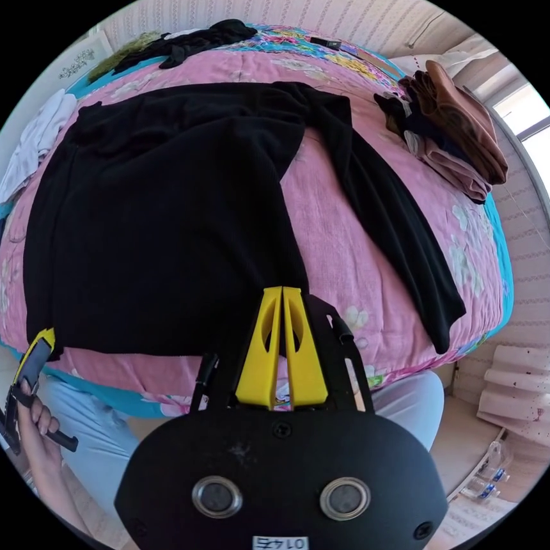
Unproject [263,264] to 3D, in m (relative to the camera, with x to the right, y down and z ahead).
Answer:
(-0.011, -0.010, 0.170)

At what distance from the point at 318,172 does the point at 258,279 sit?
0.491 feet

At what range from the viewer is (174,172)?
6.73 inches

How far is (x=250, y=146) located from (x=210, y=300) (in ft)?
0.556

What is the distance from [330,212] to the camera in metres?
0.192

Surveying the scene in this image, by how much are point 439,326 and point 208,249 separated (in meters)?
0.307

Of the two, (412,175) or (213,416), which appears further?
(412,175)

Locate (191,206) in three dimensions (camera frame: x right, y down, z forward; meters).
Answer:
(-0.086, -0.071, 0.169)

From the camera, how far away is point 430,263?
7.64 inches

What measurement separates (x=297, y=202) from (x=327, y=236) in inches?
1.99

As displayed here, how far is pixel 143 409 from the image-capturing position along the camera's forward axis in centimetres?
18.0

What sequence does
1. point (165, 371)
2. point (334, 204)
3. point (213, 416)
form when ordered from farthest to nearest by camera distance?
1. point (334, 204)
2. point (165, 371)
3. point (213, 416)

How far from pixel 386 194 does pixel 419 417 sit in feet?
1.184

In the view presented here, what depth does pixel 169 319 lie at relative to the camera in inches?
5.97

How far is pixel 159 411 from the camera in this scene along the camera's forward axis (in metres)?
0.191

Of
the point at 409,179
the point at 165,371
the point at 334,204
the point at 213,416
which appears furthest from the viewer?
the point at 409,179

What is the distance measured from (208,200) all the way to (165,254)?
6.9 cm

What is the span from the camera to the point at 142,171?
166 millimetres

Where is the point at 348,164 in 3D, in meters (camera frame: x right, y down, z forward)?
(0.093, -0.145, 0.196)

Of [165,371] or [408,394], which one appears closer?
[165,371]

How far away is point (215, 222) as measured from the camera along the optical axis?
0.554ft

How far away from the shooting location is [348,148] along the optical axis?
0.625ft

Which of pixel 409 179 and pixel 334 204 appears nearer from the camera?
pixel 334 204
